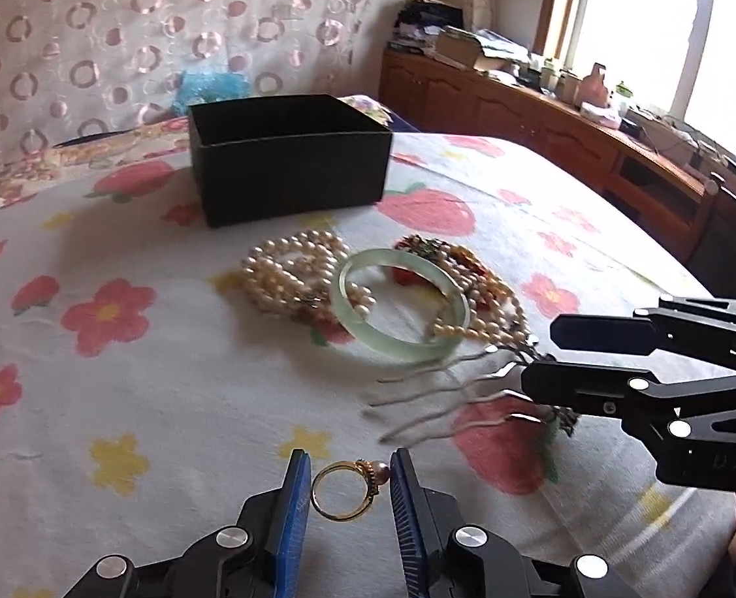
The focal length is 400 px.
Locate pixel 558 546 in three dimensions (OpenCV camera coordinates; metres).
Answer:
(0.074, 0.090, 0.118)

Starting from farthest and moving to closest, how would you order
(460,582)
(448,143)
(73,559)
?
(448,143) > (73,559) > (460,582)

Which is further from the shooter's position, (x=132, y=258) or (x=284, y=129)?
(x=284, y=129)

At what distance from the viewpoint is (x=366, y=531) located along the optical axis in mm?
118

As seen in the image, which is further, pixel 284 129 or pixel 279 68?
pixel 279 68

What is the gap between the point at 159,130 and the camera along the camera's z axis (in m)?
1.150

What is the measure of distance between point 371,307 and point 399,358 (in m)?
0.035

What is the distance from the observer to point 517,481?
0.139 meters

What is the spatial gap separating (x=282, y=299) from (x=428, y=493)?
0.403 feet

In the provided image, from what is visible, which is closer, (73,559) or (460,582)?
(460,582)

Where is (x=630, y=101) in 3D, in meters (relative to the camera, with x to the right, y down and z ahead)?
(1.106, -0.891, 1.293)

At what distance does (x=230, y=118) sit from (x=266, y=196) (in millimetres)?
123

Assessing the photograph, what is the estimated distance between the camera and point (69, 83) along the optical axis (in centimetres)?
131.6

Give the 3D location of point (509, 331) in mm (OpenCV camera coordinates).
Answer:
(72, 15, 195)

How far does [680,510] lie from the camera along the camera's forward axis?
13.1cm

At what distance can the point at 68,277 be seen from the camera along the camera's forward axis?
0.194 m

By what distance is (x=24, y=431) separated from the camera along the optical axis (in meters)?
0.119

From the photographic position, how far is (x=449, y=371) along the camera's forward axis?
0.179 metres

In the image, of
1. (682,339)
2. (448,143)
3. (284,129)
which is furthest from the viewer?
(448,143)

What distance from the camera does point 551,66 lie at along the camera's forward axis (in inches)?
60.22

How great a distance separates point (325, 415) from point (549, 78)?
198.7 cm

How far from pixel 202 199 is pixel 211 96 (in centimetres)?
187.3

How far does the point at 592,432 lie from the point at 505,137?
5.359 feet
